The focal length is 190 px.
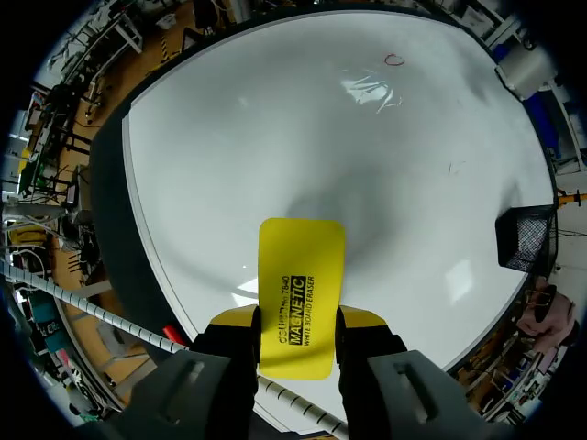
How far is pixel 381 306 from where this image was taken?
0.16 m

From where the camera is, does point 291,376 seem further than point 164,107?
No

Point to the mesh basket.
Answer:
(525,236)

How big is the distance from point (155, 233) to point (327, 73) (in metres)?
0.26

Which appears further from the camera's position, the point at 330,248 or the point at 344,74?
the point at 344,74

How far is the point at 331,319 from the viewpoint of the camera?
0.305ft

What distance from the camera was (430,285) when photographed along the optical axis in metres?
0.16

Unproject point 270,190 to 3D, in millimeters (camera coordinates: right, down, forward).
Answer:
(-25, -30, 166)

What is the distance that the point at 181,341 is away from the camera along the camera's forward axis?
0.17 metres

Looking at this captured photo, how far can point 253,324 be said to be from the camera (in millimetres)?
81

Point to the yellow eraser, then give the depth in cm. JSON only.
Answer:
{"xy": [302, 295], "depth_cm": 9.5}

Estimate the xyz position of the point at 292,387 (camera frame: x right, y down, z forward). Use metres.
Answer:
(-0.007, 0.189, 0.165)

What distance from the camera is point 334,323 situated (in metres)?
0.09

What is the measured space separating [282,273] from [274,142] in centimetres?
12.3

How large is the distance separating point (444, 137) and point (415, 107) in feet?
0.16

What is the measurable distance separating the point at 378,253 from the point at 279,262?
10.5 centimetres

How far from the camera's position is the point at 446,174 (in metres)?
0.16

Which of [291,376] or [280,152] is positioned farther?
[280,152]

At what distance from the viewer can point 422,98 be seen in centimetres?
16.2
